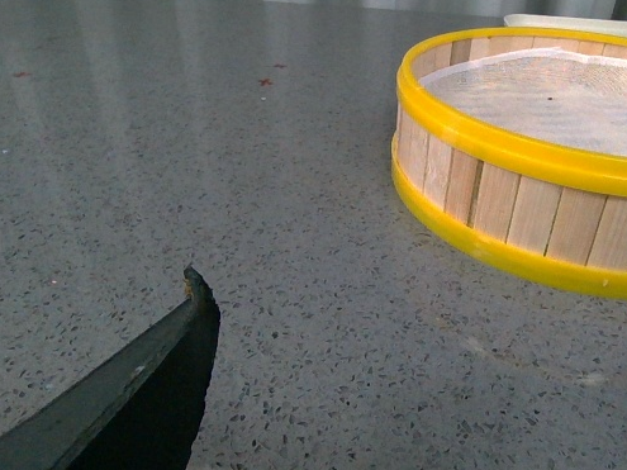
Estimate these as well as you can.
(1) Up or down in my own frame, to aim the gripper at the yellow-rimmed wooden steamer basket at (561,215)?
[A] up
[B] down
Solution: [B] down
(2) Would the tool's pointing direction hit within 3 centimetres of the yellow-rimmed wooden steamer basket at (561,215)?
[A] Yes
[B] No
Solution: [B] No
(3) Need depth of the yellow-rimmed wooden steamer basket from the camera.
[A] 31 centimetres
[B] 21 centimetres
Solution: [B] 21 centimetres
